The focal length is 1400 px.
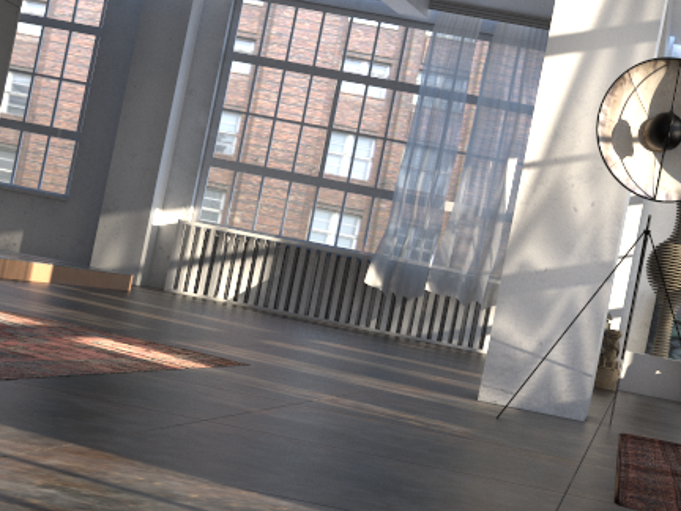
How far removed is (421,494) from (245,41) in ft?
46.5

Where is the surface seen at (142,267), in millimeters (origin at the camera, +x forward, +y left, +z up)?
(17109, 2320, -146)

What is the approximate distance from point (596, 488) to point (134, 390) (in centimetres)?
158

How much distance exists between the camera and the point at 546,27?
1620cm

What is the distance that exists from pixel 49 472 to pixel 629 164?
15.2 ft

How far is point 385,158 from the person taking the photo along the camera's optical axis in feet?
55.1

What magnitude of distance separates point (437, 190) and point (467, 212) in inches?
18.8

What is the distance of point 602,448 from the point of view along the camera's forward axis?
585 centimetres

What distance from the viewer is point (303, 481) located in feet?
11.0

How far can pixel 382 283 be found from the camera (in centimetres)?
1590

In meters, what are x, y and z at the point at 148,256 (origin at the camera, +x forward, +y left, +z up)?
(17.24, 2.26, -0.01)

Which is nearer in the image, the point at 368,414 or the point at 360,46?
the point at 368,414

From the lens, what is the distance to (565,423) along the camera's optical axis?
6.96m

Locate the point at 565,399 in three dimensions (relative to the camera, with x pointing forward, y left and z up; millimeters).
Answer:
(7414, -1203, -776)

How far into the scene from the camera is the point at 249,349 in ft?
27.3

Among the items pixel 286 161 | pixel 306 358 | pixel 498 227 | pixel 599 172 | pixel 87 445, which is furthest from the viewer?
pixel 286 161

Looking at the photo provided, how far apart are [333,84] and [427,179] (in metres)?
1.64

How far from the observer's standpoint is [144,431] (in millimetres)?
3785

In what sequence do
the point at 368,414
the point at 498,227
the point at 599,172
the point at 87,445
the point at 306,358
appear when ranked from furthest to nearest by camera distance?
the point at 498,227 > the point at 306,358 > the point at 599,172 > the point at 368,414 > the point at 87,445

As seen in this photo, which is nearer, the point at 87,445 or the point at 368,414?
the point at 87,445

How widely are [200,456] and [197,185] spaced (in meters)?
13.9

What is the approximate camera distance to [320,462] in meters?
3.76

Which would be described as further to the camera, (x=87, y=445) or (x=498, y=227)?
(x=498, y=227)
